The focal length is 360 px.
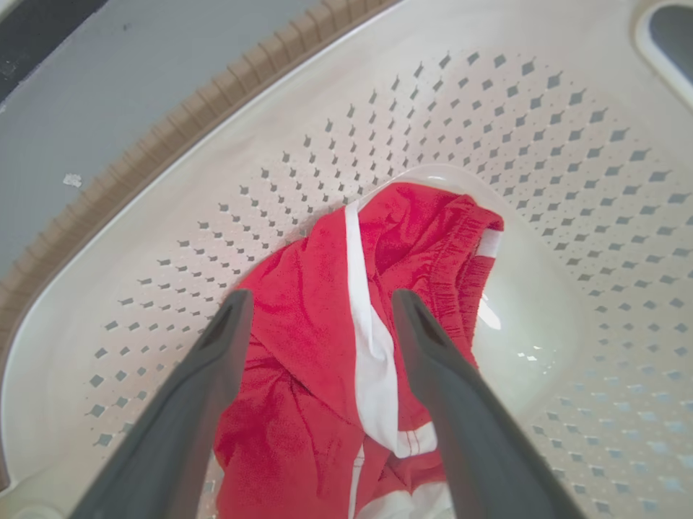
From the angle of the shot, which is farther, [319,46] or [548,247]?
[548,247]

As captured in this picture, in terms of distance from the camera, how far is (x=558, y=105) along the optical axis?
129 millimetres

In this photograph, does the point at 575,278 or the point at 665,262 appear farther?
the point at 575,278

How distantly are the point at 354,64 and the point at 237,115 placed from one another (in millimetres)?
44

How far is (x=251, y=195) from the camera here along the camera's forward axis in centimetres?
14.7

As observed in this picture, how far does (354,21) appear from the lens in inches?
4.12

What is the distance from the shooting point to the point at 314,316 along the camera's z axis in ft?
0.521

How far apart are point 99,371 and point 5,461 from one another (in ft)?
0.147

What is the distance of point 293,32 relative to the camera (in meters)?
0.100

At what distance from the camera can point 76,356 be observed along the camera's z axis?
0.138 metres

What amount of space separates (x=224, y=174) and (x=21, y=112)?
243 millimetres

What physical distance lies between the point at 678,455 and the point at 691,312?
57mm

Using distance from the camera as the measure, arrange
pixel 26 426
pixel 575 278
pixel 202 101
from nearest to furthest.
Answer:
pixel 202 101 → pixel 26 426 → pixel 575 278

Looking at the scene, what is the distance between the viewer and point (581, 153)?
0.137m

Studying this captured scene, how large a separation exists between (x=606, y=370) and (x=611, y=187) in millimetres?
101

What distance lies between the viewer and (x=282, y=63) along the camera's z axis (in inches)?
4.05

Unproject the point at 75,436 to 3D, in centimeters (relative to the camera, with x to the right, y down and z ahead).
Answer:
(-12.0, 7.9, 14.8)

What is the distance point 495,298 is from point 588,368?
0.194 ft

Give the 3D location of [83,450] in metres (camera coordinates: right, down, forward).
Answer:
(-0.118, 0.086, 0.150)

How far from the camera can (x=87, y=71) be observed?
0.806ft

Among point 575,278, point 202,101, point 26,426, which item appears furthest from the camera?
point 575,278

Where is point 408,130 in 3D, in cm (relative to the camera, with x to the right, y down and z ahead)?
(3.0, -6.2, 16.9)

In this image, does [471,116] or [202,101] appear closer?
[202,101]
